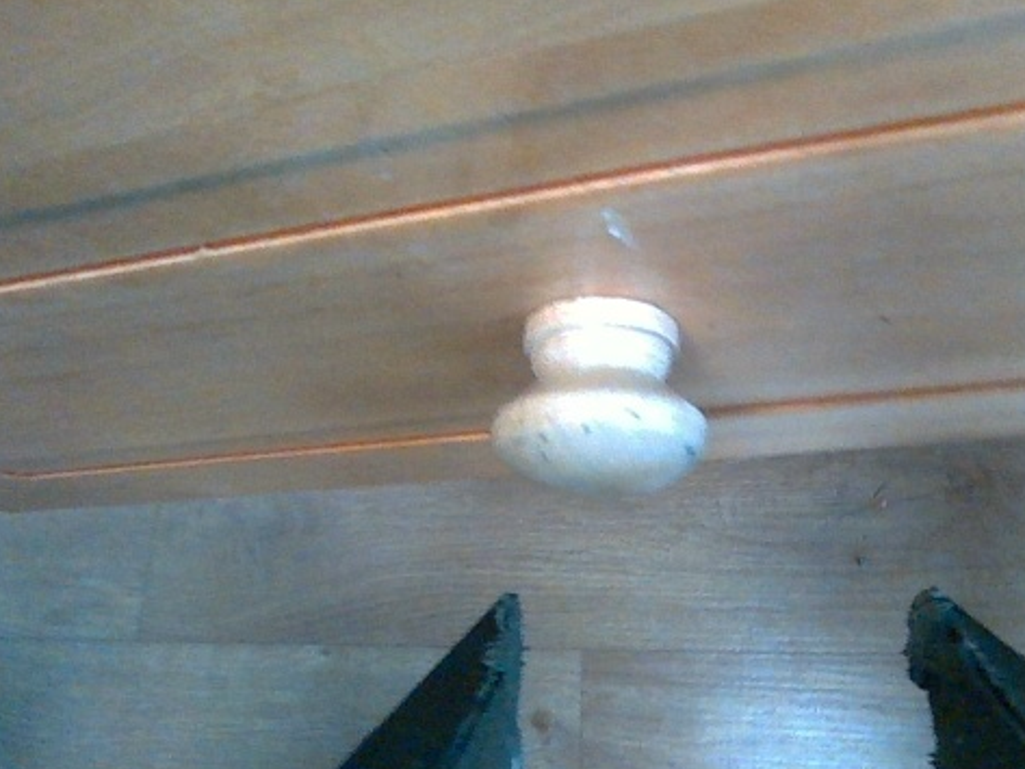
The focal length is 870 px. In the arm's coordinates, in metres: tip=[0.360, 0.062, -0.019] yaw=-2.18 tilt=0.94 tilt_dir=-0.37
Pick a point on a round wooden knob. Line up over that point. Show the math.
Round wooden knob: at (599, 399)
Spot straight below the gripper: (875, 724)
Gap right in the image ≈ -0.008 m
Gap up in the image ≈ 0.022 m
Image right, in the arm's axes = (cos(yaw), sin(yaw)) = (cos(-2.18), sin(-2.18)) = (-0.572, -0.820)
Image up, in the arm's axes = (-sin(yaw), cos(yaw)) = (0.820, -0.572)
Move = gap right × image right + gap up × image up = -0.008 × (-0.572, -0.820) + 0.022 × (0.820, -0.572) = (0.023, -0.006) m
New position = tip + move = (0.360, 0.062) + (0.023, -0.006) = (0.383, 0.056) m
Distance to move = √(0.023² + (-0.006)²) = 0.024 m
Lined up before moving (within 0.02 m)? 0.024 ≥ 0.02, so no
